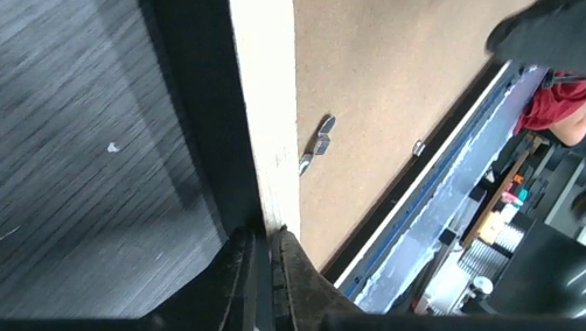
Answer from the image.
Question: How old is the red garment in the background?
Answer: I can't tell the garment's age from this photo.

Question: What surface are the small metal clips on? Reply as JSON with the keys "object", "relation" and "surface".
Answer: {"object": "small metal clips", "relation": "on", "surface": "brown board"}

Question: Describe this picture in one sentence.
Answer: A close view from a gripper with dark fingers shows a white-edged frame with a brown board and metal clips beside a dark grey wood-grain surface, with a person in red and a cluttered room in the background.

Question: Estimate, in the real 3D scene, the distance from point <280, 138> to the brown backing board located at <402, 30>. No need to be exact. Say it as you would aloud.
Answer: ten centimetres

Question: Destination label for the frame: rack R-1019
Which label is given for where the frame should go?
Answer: The frame should go to rack R-1019.

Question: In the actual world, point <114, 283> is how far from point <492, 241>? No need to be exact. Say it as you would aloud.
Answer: three hundred fifty-one centimetres

